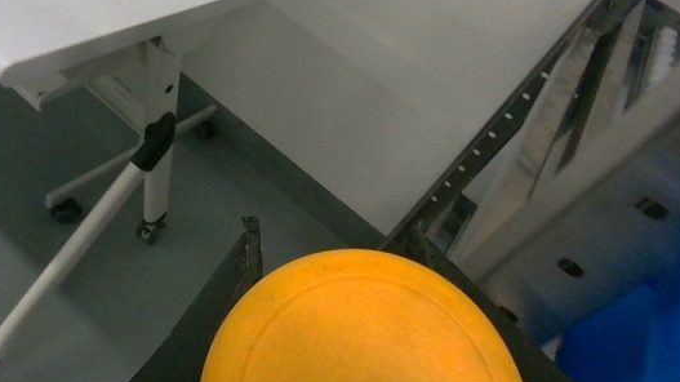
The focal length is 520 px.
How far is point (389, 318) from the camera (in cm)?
6.3
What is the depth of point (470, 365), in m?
0.06
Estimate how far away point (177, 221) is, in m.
1.28
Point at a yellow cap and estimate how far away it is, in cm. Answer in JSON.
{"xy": [351, 338], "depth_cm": 6.1}
